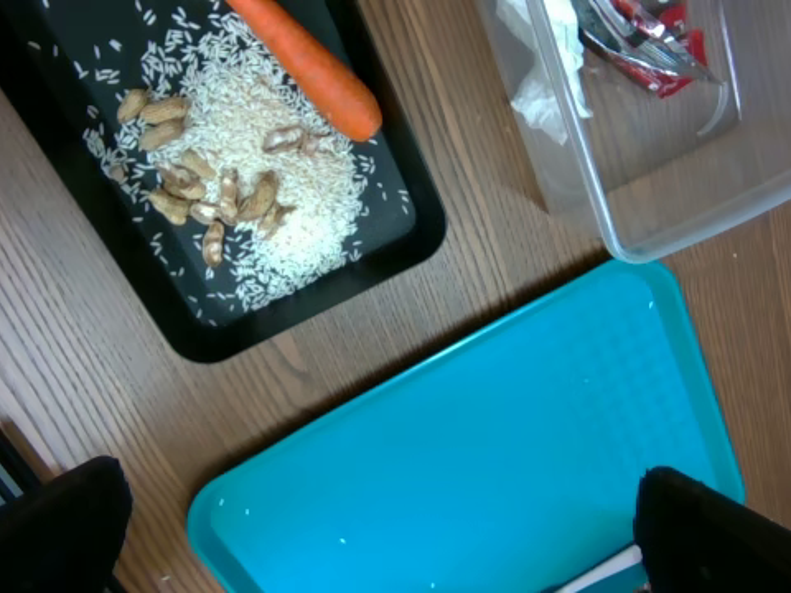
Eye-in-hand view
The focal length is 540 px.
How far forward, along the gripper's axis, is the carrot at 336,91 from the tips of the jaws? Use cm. Approximately 26.0 cm.
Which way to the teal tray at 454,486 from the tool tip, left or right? Right, I think.
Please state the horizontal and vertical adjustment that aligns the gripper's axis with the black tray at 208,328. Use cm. Move the gripper 11.8 cm to the left and 10.4 cm down.
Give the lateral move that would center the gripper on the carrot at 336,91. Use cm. 2.8 cm to the left, approximately.
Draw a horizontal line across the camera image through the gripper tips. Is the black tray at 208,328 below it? No.
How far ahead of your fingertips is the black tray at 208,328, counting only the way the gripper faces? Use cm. Something like 24.2 cm.
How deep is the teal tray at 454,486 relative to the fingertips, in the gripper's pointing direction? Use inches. Approximately 9.8 in.
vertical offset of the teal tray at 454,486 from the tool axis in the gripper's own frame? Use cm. The gripper's vertical error to the teal tray at 454,486, expressed in its own frame, is 25.4 cm down.
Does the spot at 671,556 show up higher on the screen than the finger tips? No.
